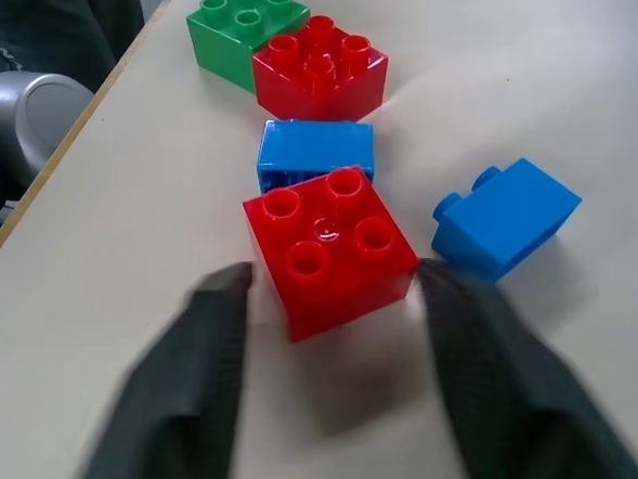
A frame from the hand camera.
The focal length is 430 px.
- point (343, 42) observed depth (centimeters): 13.3
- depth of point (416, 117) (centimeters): 14.5
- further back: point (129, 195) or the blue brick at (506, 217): point (129, 195)
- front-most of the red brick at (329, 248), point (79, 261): red brick at (329, 248)
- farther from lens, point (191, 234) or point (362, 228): point (191, 234)
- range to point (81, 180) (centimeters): 13.2
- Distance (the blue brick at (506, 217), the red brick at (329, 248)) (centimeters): 4.4
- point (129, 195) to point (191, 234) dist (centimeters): 2.6
